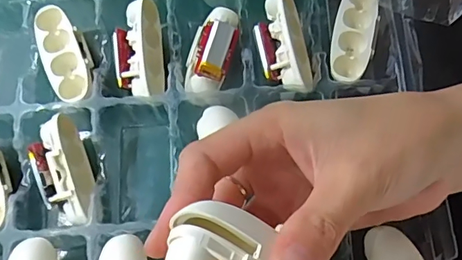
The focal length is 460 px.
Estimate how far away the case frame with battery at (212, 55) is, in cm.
28.1
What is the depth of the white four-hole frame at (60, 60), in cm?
27.9
